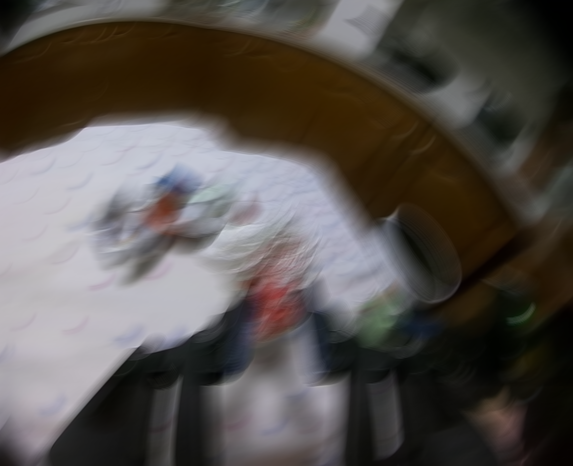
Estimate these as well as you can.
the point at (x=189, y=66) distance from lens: 104.9cm.
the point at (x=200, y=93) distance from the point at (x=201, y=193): 140.3cm.
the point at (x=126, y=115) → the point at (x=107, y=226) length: 141.5cm.
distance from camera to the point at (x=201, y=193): 20.7cm.
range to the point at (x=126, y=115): 102.5cm.
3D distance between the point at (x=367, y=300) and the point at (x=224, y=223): 17.9cm.
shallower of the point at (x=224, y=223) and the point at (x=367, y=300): The point at (x=224, y=223).
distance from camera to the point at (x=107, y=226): 15.9cm.
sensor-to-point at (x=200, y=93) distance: 118.7cm.
